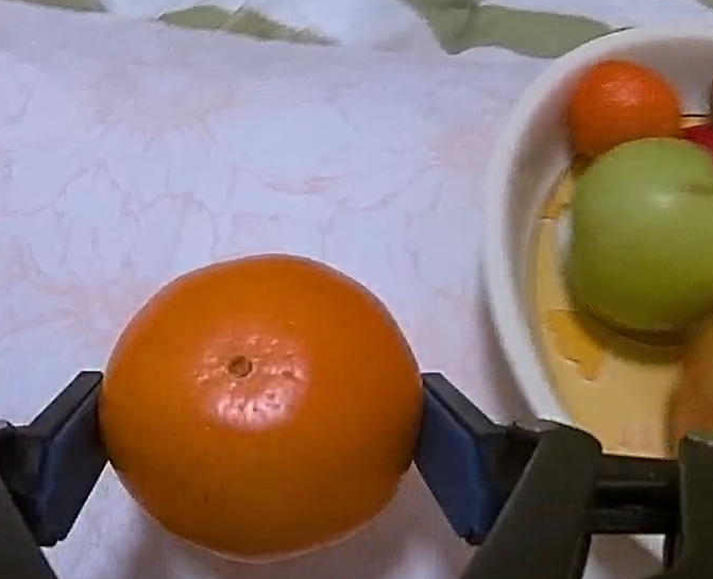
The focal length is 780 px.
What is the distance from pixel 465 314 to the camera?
227mm

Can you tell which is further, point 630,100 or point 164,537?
point 630,100

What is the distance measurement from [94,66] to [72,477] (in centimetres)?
20.4

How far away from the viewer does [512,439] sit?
0.11 meters

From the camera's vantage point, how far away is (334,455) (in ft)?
0.38

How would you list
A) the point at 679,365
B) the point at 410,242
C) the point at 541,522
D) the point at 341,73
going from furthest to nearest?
the point at 341,73 → the point at 410,242 → the point at 679,365 → the point at 541,522

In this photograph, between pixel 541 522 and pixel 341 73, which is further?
pixel 341 73

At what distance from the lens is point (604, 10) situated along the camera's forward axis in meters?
0.61

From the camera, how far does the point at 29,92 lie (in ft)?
0.85

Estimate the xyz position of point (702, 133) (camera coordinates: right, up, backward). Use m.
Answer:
(0.110, 0.046, -0.230)

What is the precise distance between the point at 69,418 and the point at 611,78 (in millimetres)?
184

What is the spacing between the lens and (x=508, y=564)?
71mm

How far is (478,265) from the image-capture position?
0.774 feet

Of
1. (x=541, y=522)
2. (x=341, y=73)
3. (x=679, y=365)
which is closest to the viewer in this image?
(x=541, y=522)

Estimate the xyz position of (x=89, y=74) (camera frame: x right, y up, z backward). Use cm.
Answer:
(-9.5, 7.7, -26.7)

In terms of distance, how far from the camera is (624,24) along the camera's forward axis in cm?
60.1

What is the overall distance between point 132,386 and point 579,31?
0.56 meters

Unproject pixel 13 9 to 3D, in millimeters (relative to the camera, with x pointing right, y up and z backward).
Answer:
(-154, 126, -320)

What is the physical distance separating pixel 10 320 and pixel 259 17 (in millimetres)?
345

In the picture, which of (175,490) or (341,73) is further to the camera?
(341,73)

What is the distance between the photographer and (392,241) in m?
0.24

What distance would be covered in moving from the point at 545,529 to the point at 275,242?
16.7cm

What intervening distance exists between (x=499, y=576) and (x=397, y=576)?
0.12 metres
